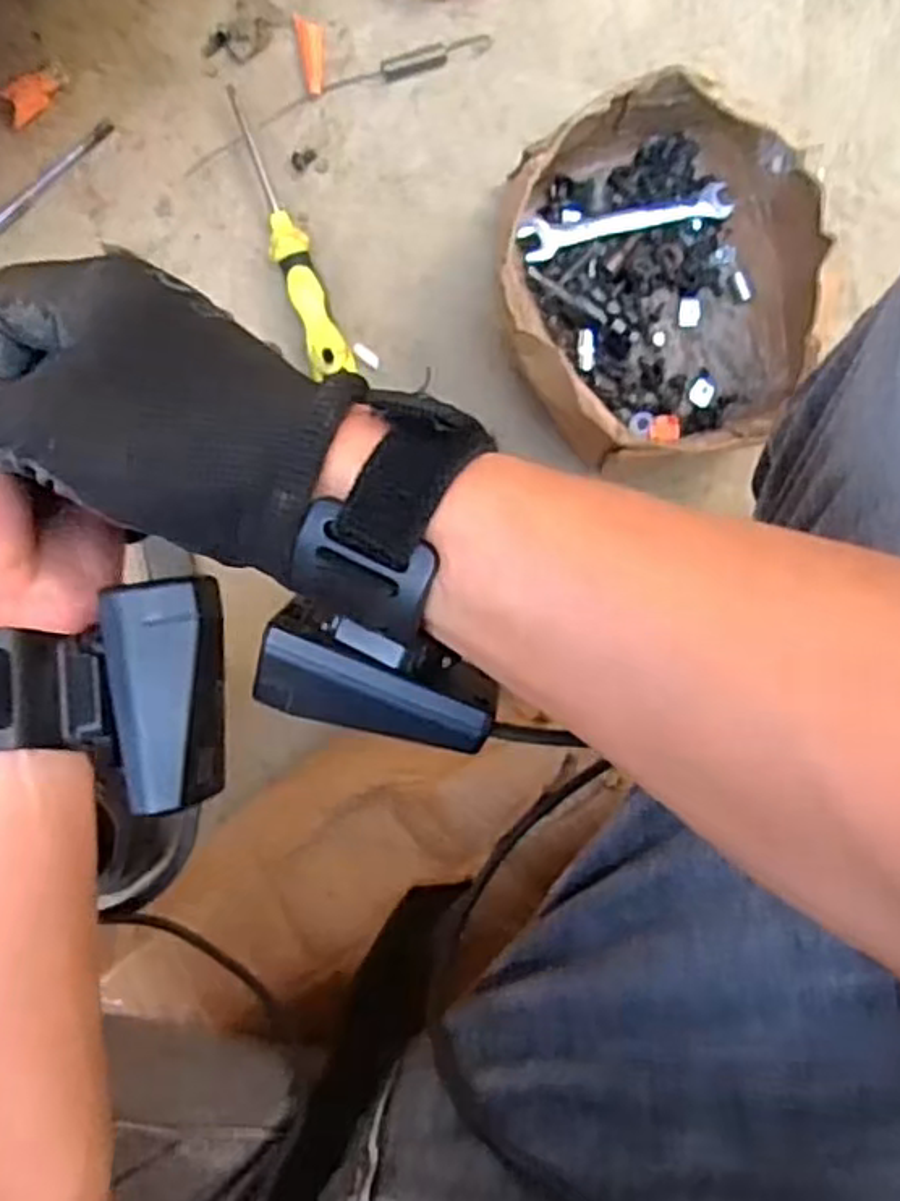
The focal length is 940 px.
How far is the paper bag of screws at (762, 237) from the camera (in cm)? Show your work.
Opposite edges: (665, 67), (665, 460)
Real size ~ 23.5 cm
Size in the image = 460 - 67 = 393 px
Distance from the camera = focal length * real size / size in the image = 940 * 23.5 / 393 = 56.2 cm
